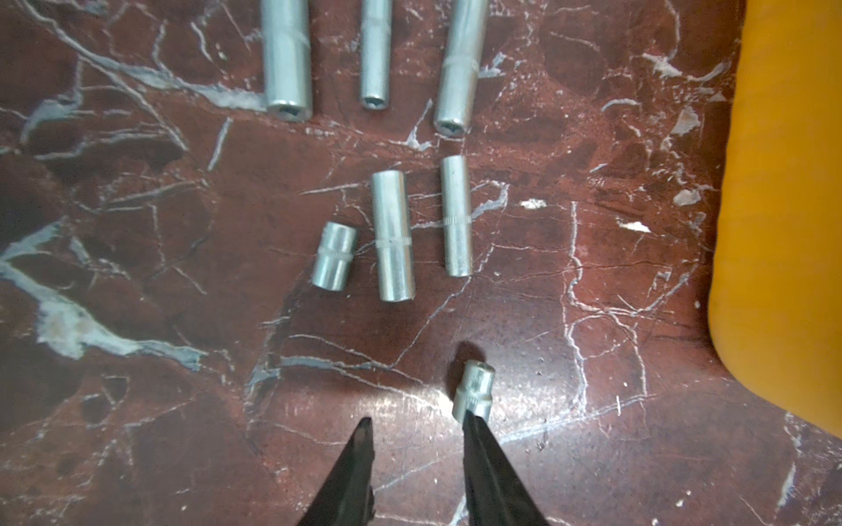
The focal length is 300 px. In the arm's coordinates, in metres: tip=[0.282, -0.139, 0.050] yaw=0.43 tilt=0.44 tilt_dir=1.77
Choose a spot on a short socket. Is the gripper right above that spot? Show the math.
Short socket: at (474, 390)
Spot straight below the gripper: (412, 378)
Gap right in the image ≈ 0.026 m
Gap up in the image ≈ -0.003 m
Image right, in the arm's axes = (cos(yaw), sin(yaw)) = (cos(0.43), sin(0.43)) = (0.909, 0.417)
Image up, in the arm's axes = (-sin(yaw), cos(yaw)) = (-0.417, 0.909)
Move = gap right * image right + gap up * image up = 0.026 * (0.909, 0.417) + (-0.003) * (-0.417, 0.909) = (0.025, 0.008) m
Goal = tip + move = (0.282, -0.139) + (0.025, 0.008) = (0.307, -0.131) m
Length of the move = sqrt(0.025^2 + 0.008^2) = 0.026 m
Lined up (within 0.02 m)? 0.026 >= 0.02, so no
